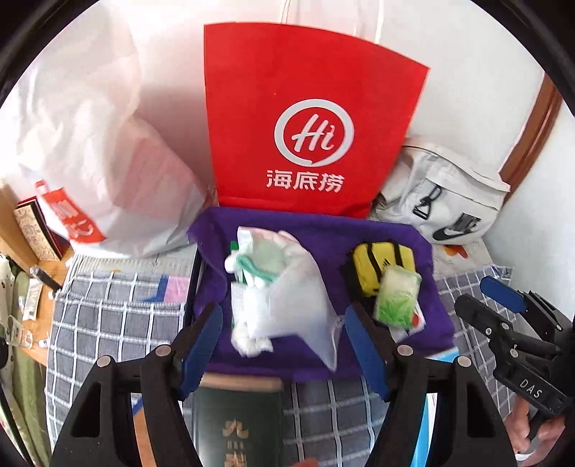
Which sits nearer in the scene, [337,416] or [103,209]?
[103,209]

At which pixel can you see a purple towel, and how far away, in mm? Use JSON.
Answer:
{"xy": [388, 234], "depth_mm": 315}

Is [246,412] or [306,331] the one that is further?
[306,331]

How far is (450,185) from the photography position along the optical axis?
266mm

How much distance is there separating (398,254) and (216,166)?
27.9 cm

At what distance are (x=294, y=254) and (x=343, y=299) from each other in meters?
0.10

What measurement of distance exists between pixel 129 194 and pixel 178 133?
174mm

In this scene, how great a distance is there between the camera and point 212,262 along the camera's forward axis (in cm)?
26.0

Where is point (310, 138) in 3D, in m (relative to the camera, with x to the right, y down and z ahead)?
(0.028, -0.119, 0.215)

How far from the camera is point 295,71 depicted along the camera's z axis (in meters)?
0.15

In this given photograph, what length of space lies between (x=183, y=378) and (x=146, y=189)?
0.20m

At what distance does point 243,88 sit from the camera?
0.16 meters

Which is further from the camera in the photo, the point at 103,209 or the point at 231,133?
the point at 231,133

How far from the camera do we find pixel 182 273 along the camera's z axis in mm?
271

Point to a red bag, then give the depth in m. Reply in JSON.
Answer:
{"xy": [312, 119], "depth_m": 0.195}

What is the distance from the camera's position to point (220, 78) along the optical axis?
0.499 feet

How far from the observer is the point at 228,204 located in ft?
0.98

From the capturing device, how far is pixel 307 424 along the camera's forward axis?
18.8 cm

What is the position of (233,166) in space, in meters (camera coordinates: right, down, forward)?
(-0.060, -0.099, 0.245)
